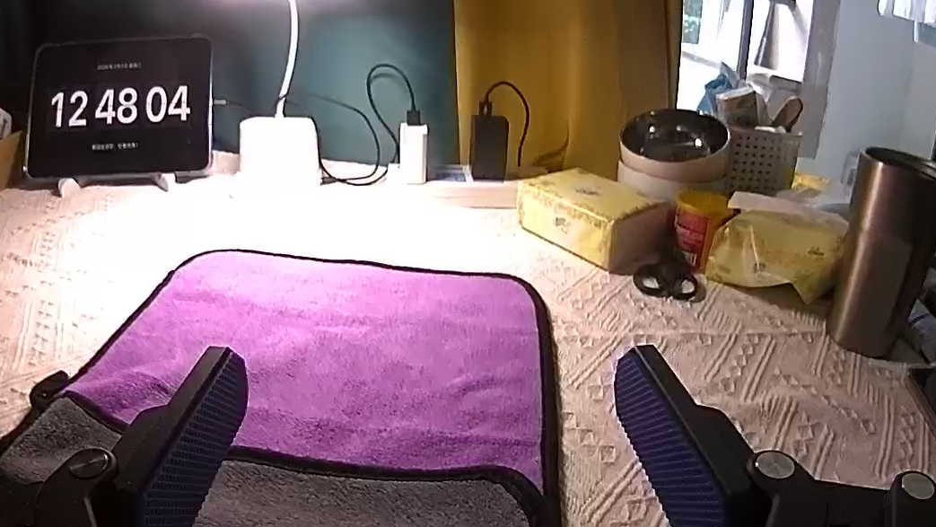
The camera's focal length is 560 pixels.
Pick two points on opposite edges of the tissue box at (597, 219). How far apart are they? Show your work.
True size ≈ 15.0 cm
Edges: (518, 187), (659, 245)
Apparent size = √((659 − 518)² + (245 − 187)²) = 152 px
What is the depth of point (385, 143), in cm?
68.2
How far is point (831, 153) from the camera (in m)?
2.005
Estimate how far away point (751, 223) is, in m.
0.428
